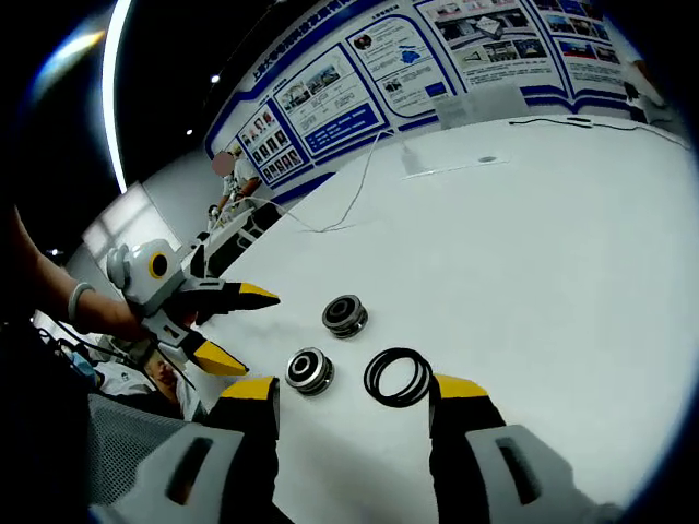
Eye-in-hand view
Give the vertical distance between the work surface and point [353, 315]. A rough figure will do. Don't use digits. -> two centimetres
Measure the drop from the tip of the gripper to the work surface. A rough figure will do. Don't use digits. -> four centimetres
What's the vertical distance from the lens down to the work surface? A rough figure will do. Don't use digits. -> fifteen centimetres
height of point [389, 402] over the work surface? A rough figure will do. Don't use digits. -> zero centimetres
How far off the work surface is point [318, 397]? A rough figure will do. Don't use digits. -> zero centimetres
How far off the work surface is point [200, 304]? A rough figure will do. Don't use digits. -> nine centimetres
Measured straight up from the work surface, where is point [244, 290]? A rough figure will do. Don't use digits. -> seven centimetres
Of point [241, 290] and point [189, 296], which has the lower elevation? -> point [241, 290]
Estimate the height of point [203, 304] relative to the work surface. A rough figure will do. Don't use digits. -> nine centimetres
